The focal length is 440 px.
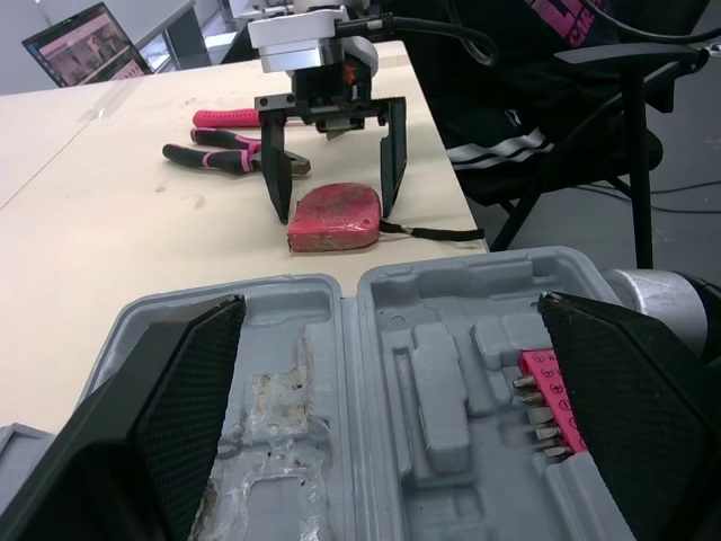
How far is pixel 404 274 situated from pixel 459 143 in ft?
2.171

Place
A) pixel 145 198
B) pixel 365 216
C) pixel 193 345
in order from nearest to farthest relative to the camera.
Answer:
pixel 193 345 < pixel 365 216 < pixel 145 198

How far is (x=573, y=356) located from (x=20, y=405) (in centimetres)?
26.3

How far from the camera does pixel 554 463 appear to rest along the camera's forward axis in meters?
0.159

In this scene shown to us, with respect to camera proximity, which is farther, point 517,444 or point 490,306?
point 490,306

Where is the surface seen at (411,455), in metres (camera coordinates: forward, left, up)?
(0.163, -0.020, -0.068)

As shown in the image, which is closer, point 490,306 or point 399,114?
point 490,306

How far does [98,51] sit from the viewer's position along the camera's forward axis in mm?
919

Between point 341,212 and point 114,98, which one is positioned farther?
point 114,98

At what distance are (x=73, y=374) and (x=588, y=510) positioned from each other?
0.249 m

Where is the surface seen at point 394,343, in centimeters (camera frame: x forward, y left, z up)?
(20.6, -1.8, -3.3)

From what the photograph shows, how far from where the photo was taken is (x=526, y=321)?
0.662 ft

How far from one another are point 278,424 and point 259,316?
70 millimetres

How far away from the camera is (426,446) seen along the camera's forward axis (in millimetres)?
165

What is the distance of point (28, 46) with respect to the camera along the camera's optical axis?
31.05 inches

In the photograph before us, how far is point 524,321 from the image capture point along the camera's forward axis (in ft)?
0.662

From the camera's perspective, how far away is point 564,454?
0.161 metres

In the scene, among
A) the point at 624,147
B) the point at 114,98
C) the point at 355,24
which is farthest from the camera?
the point at 624,147

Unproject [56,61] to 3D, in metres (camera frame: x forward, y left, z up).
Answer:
(0.831, 0.572, 0.404)

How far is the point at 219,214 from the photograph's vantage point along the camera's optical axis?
33.9 cm

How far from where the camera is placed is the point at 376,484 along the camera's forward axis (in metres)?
0.158

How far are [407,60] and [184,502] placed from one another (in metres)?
0.600

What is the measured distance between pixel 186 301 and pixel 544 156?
781mm
